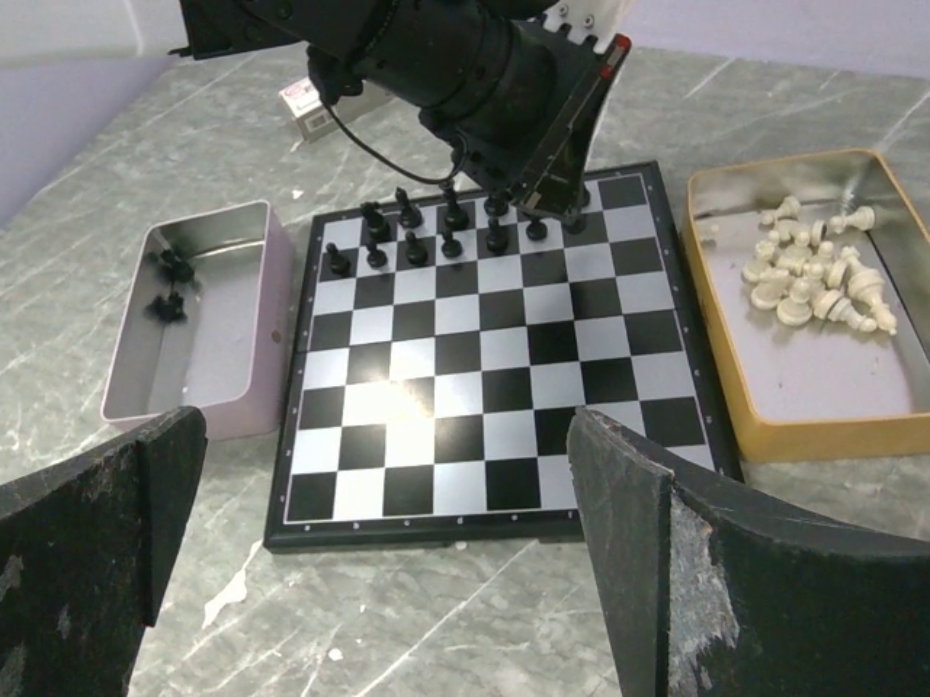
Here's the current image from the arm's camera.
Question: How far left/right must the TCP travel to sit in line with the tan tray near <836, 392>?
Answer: 25.6 cm to the right

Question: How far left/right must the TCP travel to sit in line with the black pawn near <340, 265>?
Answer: 5.0 cm to the left

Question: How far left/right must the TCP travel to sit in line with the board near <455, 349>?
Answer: 3.6 cm to the right

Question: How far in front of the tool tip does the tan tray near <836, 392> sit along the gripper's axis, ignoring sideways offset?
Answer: around 13.5 cm

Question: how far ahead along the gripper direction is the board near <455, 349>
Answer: around 19.5 cm

